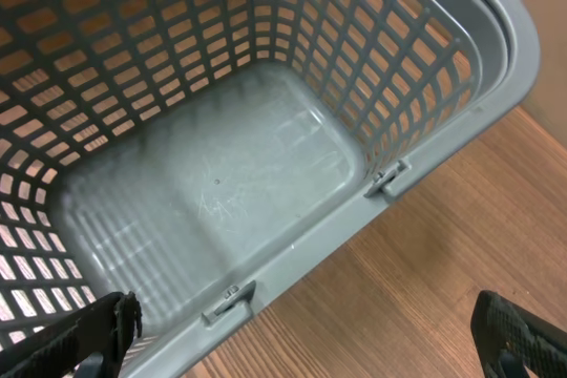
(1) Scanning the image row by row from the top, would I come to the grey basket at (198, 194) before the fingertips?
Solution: Yes.
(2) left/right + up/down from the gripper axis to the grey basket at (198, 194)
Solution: Shift 5.1 in to the left and 4.7 in down.
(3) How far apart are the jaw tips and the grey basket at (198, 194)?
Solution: The gap is 14.0 in.
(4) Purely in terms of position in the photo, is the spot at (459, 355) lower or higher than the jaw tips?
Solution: In the photo, the spot at (459, 355) appears lower than the jaw tips.
